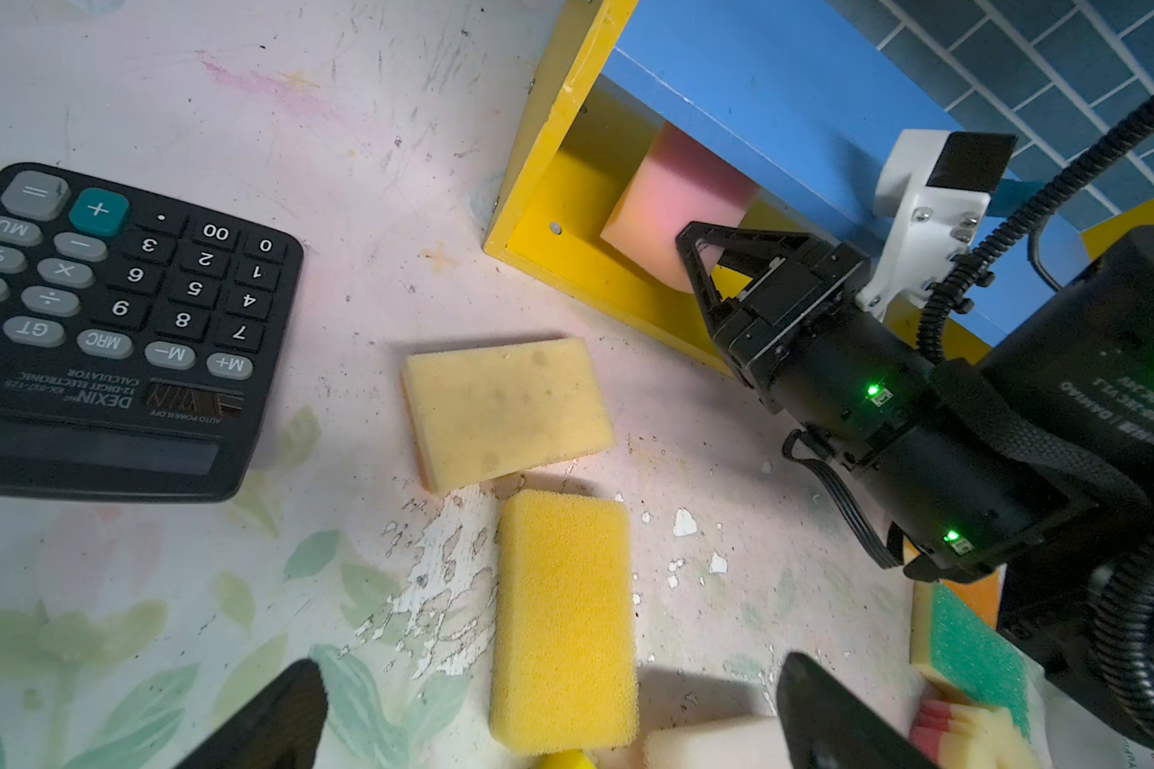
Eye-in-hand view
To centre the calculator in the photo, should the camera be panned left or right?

left

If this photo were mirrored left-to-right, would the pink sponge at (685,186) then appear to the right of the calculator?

no

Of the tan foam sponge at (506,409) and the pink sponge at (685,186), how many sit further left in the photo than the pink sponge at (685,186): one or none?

one

